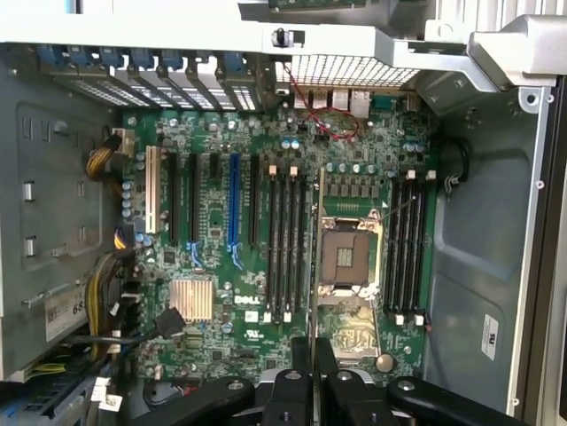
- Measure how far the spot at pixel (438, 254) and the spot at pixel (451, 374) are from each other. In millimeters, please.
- Close to 112 millimeters.
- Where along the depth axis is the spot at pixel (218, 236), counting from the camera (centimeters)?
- Close to 36.2 centimeters.
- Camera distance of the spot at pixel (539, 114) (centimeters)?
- Maybe 20.3 centimeters.
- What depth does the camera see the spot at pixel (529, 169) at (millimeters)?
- 224 millimeters or so.
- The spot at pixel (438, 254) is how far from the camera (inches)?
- Somewhere near 13.9 inches.
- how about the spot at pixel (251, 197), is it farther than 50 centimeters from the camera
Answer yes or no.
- no
